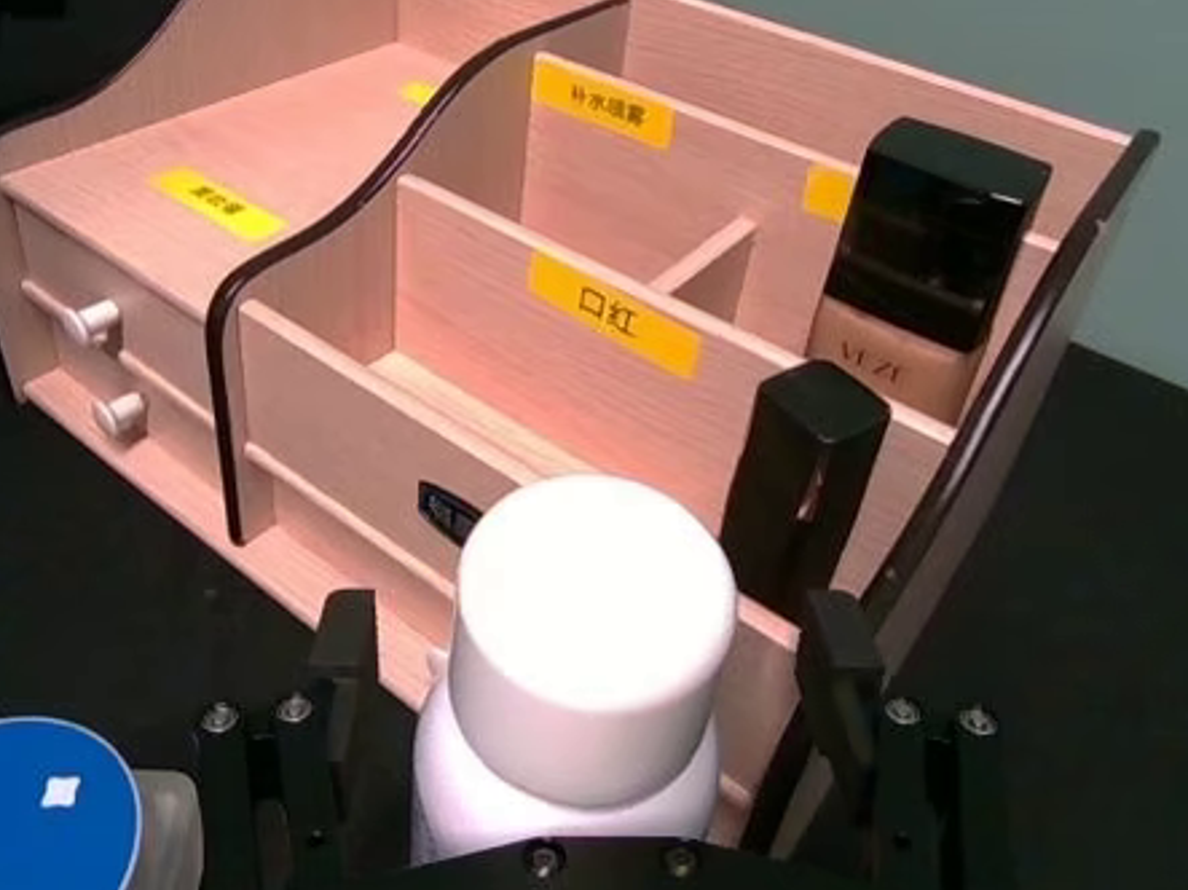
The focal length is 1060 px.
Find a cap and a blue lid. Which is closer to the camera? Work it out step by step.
Cap: pixel (942, 207), depth ≈ 23.0 cm
Blue lid: pixel (6, 827), depth ≈ 18.5 cm
Depths: 18.5 < 23.0
Closer to the camera: blue lid
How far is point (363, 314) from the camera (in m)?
0.305
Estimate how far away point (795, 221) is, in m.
0.290
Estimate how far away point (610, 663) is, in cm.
13.0
